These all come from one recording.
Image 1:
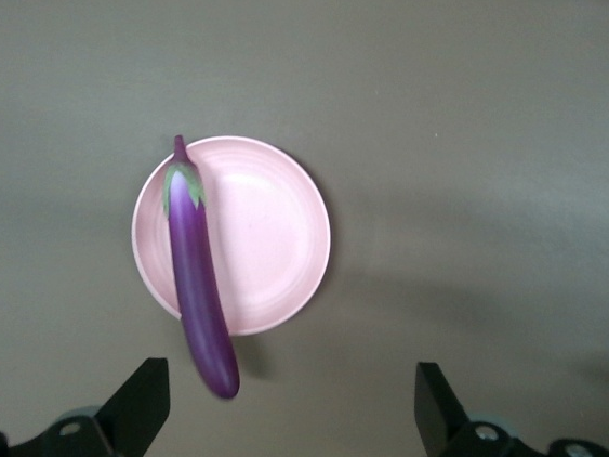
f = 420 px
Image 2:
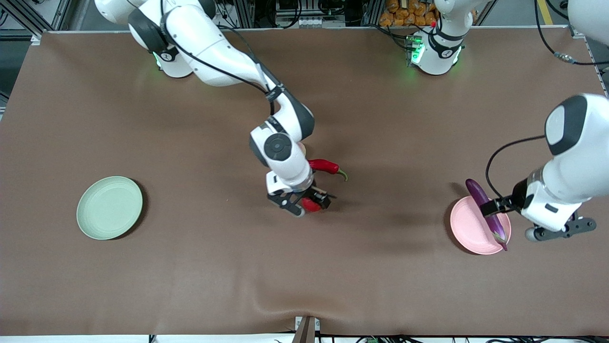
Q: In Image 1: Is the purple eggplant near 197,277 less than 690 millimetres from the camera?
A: Yes.
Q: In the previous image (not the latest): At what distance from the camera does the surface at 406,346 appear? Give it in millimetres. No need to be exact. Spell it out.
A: Four hundred forty-five millimetres.
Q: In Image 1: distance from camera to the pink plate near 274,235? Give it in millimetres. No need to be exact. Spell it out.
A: Four hundred thirty-two millimetres.
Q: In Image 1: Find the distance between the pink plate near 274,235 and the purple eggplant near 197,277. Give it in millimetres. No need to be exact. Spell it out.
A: Eighty-eight millimetres.
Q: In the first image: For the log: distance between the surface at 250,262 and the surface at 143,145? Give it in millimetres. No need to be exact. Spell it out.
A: One hundred sixty-four millimetres.
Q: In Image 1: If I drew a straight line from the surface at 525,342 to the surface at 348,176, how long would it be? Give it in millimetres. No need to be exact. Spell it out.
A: Two hundred fifty-nine millimetres.
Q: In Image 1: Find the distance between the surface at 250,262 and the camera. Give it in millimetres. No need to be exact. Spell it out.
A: Four hundred thirty-seven millimetres.
